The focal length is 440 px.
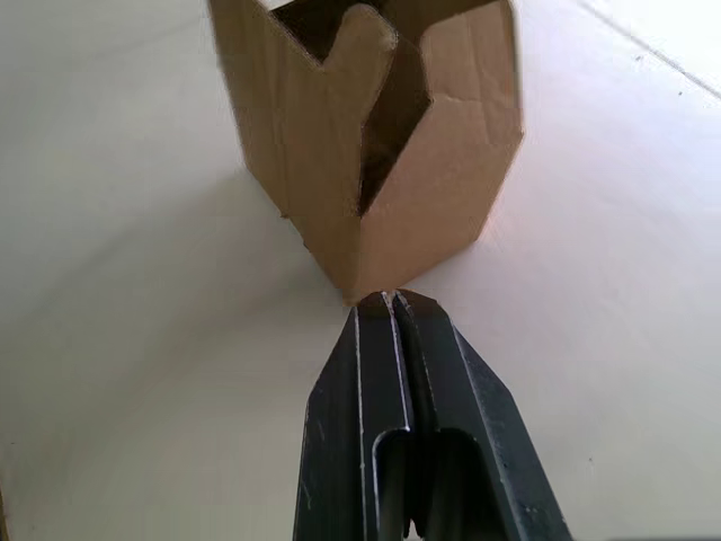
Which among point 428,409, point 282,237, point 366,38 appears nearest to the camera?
point 428,409

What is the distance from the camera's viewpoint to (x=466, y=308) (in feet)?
0.588

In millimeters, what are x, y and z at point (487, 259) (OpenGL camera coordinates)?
(55, 3, -191)

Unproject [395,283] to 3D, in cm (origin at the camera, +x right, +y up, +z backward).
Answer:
(1.4, -0.6, -17.9)

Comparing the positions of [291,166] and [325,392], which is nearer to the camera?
[325,392]

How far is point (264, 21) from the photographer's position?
138 millimetres

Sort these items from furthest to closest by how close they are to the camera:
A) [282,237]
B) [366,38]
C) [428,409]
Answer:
[282,237]
[366,38]
[428,409]

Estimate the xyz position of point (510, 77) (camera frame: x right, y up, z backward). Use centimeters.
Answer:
(4.6, 5.8, -13.2)

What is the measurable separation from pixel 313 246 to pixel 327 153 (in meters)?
0.058

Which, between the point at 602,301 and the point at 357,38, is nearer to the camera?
the point at 357,38

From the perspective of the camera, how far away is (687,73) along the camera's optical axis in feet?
0.820

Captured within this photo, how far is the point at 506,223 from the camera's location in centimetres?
20.0

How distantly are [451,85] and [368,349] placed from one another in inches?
3.40

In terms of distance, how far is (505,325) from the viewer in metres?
0.173

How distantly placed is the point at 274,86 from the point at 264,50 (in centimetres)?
1.2

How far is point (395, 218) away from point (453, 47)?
0.172 ft

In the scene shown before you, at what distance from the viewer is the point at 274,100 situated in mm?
156

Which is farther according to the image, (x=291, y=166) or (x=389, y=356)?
(x=291, y=166)

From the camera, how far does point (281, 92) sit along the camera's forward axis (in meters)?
0.149

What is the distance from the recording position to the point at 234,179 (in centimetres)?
22.5

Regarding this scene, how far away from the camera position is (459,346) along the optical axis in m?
0.071

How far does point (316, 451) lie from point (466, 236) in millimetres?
141

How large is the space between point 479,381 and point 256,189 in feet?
0.583
